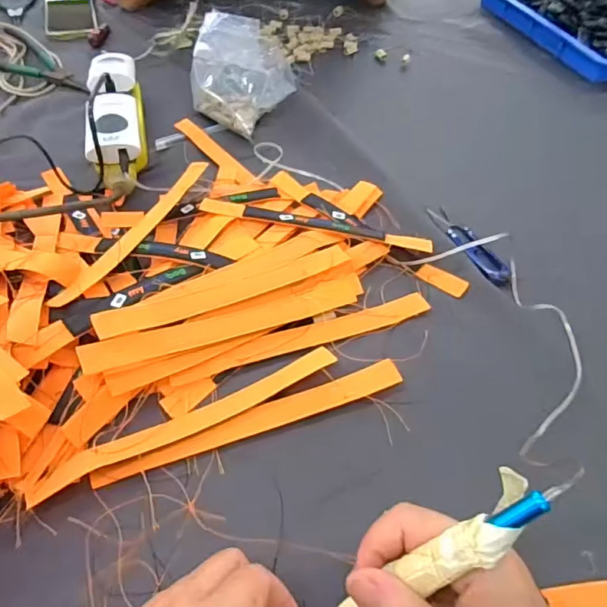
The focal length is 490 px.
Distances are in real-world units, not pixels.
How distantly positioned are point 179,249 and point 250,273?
6.7 cm

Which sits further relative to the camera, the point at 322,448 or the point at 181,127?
the point at 181,127

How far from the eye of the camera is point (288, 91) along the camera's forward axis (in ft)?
2.06

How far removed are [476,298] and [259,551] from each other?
278 mm

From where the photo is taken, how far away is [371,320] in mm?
416

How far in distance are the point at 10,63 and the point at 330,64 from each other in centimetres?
45.7

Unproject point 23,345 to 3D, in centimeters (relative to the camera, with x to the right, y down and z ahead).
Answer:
(-19.5, 2.9, 32.8)

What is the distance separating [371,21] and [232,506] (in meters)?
0.81

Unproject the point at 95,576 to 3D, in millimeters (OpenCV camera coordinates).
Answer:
(-119, 155, 274)

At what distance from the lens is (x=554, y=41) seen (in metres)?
0.79

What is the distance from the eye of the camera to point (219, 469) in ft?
1.06

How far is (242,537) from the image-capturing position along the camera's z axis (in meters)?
0.30

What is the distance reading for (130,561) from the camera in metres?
0.28

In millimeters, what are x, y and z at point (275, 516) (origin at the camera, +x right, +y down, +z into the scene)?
(-18, 133, 309)

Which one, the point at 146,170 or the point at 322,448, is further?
the point at 146,170

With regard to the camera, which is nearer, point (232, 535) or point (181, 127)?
point (232, 535)

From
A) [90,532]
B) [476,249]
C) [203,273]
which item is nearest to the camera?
[90,532]

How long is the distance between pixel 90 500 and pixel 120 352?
0.10 metres

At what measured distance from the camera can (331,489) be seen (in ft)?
1.07

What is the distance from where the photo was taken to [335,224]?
0.48 m

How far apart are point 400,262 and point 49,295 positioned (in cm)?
30.6

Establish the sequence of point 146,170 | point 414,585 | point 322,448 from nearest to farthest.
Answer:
point 414,585 < point 322,448 < point 146,170

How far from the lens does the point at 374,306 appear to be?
16.83 inches
